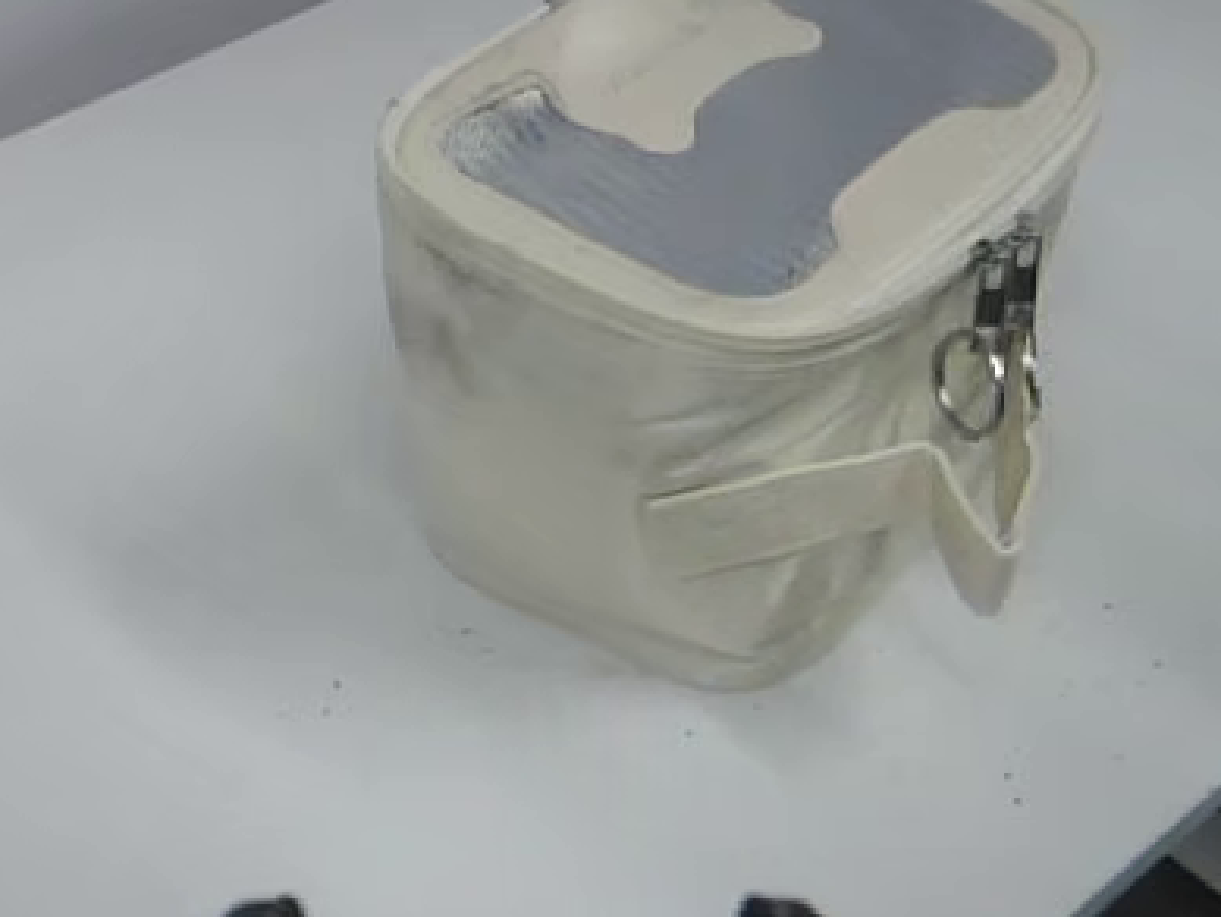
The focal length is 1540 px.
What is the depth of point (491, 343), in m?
0.40
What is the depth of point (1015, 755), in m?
0.43
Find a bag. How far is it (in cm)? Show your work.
Pixel: (638, 460)
Endpoints: (382, 224), (1038, 338)
Apparent span = √((1038 − 382)² + (338 − 224)²) = 666 px
Actual span ≈ 17.9 cm
Distance = focal length × actual span / apparent span = 1540 × 17.9 / 666 = 41.4 cm
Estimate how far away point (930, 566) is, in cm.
48.4
